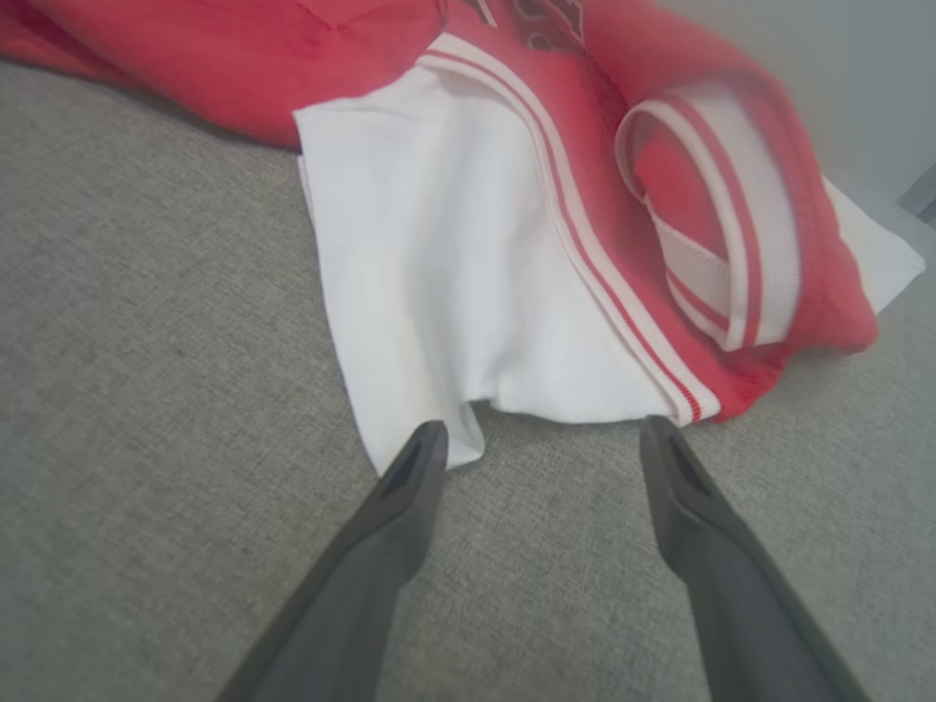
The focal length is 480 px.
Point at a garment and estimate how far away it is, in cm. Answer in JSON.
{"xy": [587, 259], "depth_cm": 13.9}
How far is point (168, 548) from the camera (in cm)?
9.7
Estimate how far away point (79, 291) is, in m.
0.117
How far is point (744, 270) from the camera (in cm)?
12.7
